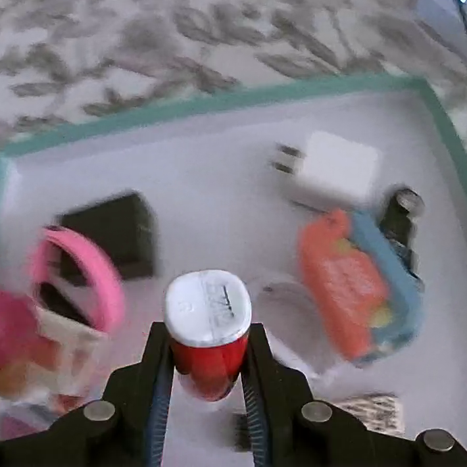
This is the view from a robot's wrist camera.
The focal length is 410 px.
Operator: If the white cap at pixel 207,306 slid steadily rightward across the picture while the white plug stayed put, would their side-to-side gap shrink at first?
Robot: yes
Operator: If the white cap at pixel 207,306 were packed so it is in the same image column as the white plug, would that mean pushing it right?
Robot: yes
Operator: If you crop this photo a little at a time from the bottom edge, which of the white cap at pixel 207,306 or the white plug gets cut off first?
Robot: the white cap
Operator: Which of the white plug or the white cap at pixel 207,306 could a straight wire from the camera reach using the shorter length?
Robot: the white cap
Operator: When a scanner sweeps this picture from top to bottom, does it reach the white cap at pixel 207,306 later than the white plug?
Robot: yes
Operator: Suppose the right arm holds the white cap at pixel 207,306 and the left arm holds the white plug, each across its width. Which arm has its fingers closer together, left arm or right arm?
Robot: right arm
